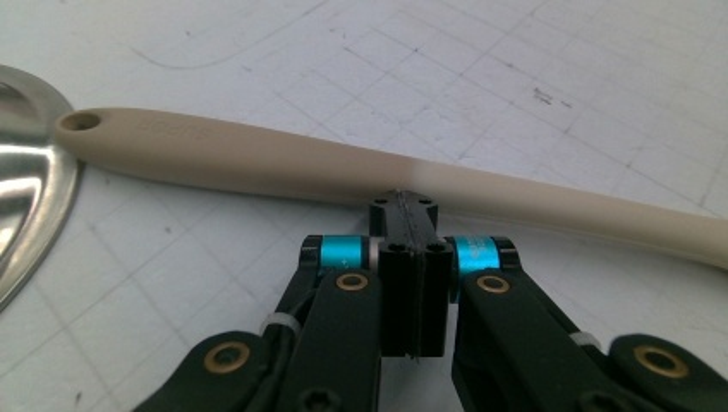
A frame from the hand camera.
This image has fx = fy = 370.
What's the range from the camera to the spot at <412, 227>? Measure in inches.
Estimated at 3.2 inches.

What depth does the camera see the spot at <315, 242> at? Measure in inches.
About 3.2 inches.

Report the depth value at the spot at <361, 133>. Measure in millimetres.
Around 138 millimetres.

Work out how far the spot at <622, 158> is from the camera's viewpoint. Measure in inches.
Around 5.2 inches.

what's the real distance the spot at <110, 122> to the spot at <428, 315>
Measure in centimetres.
Straight line: 10.7 centimetres.

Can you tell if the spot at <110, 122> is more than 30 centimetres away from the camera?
no

